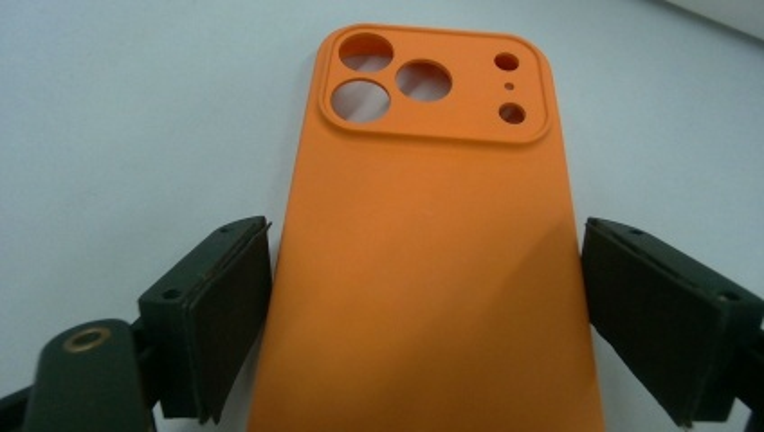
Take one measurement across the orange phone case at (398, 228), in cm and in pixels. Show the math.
Physical span: about 6.6 cm
Edges: (285, 228), (573, 228)
Span in pixels = 573 - 285 = 288 px
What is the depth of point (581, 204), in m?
0.116
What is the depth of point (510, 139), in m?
0.097
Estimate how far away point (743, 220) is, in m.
0.116
